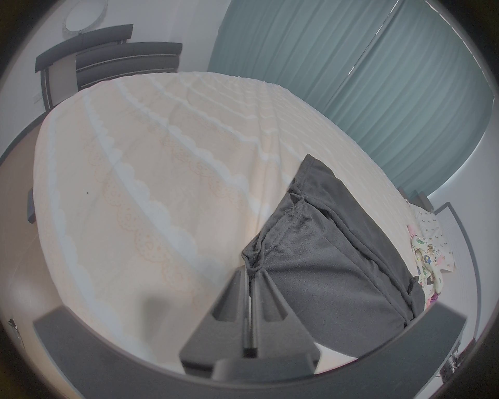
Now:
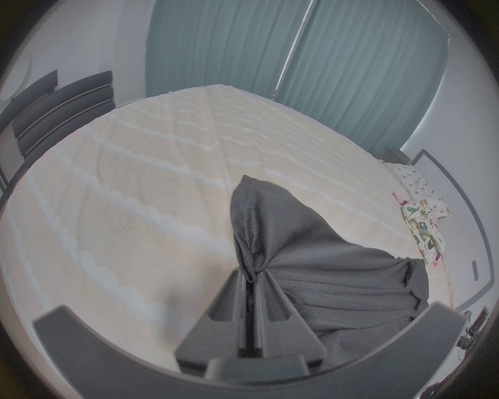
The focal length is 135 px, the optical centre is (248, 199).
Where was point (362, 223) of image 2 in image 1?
[371, 215]
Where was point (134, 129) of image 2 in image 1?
[215, 90]
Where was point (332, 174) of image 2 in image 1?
[355, 175]
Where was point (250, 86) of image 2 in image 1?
[303, 95]
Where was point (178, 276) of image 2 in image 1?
[241, 162]
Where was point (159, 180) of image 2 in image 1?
[236, 119]
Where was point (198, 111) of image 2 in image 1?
[261, 96]
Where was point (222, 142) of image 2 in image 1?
[278, 120]
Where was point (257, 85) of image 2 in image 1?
[310, 96]
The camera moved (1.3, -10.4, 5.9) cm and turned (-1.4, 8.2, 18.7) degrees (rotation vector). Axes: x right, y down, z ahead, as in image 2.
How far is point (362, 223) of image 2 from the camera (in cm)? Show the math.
In image 1: (371, 215)
Lens distortion: too large to triangulate
Depth by eye ≈ 21.8 cm
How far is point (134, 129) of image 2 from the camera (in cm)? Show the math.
In image 1: (215, 90)
Lens distortion: too large to triangulate
Depth by eye ≈ 19.8 cm
